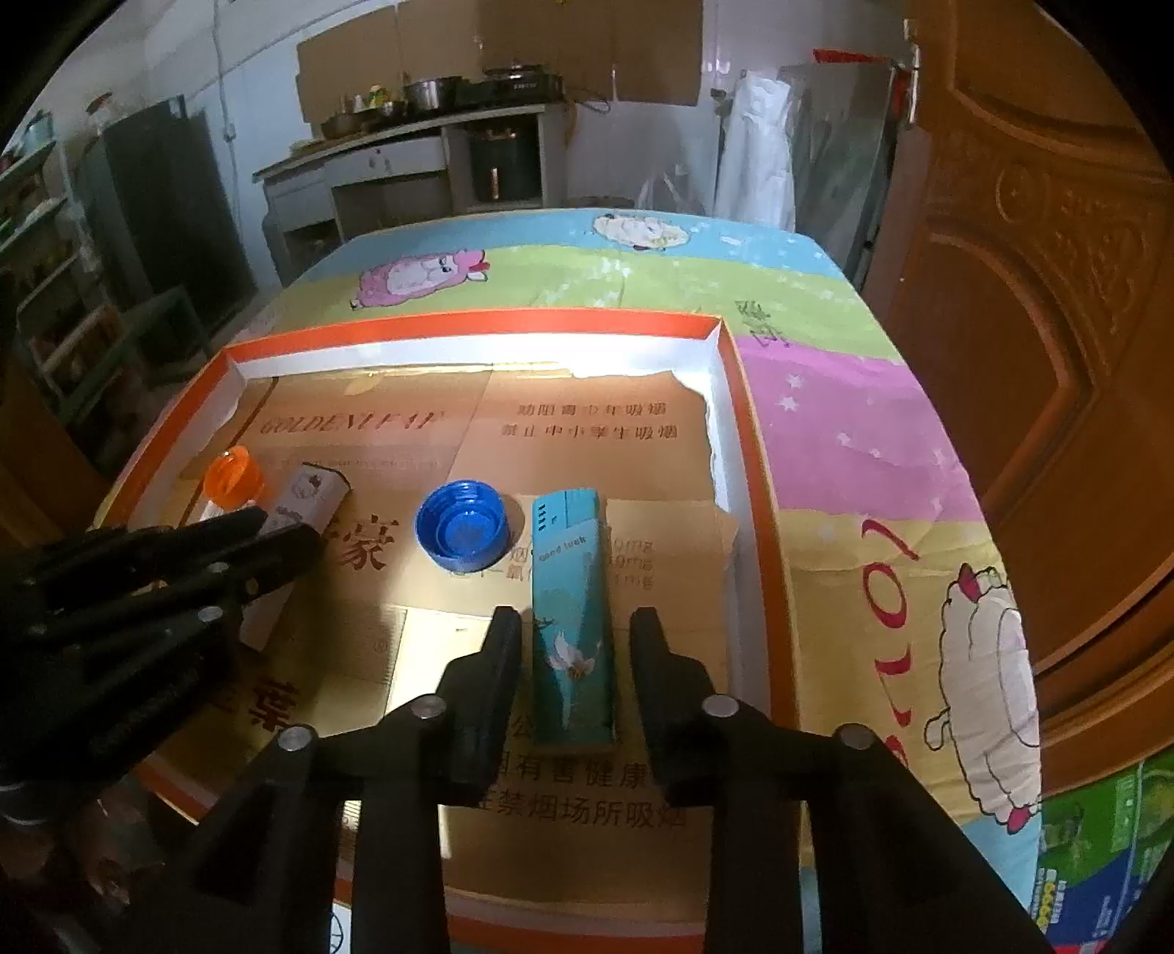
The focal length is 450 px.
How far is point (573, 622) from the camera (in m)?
0.121
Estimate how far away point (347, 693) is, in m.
0.123
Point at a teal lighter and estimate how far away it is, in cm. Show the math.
Position in the image: (571, 624)
Opposite edges: (533, 621), (610, 621)
Size in the image = 610 - 533 = 77 px
Real size ≈ 2.2 cm
Distance = focal length × real size / size in the image = 450 × 2.2 / 77 = 12.9 cm
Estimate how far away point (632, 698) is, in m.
0.120
